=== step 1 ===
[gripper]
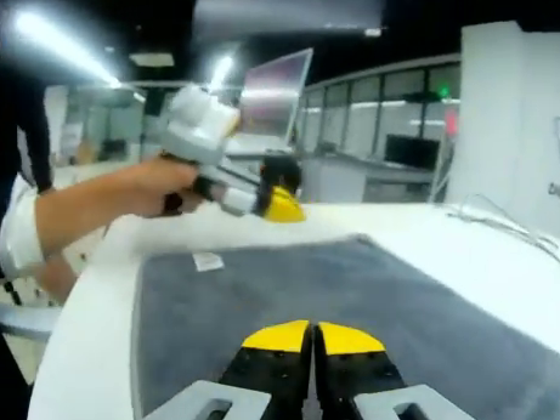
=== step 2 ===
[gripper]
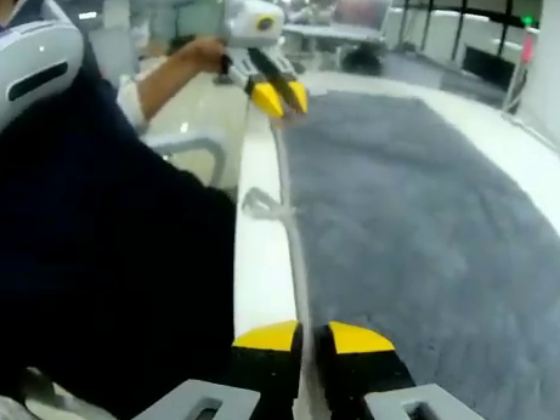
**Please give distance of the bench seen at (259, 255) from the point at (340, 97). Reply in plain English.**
My estimate is 38 cm.

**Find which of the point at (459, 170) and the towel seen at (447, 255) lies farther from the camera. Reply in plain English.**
The point at (459, 170), I'd say.

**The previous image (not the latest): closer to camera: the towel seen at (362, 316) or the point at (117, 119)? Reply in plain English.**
The towel seen at (362, 316) sits closer.

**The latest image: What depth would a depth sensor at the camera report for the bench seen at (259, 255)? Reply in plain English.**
17 cm.

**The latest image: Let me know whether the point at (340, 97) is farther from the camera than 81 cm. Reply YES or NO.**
NO

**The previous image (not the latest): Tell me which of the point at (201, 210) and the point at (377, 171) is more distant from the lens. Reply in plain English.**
I think the point at (377, 171).

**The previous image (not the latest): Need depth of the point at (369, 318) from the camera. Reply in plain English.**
About 21 cm from the camera.

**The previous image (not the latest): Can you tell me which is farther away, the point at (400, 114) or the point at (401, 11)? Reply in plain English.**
The point at (400, 114) is deeper.

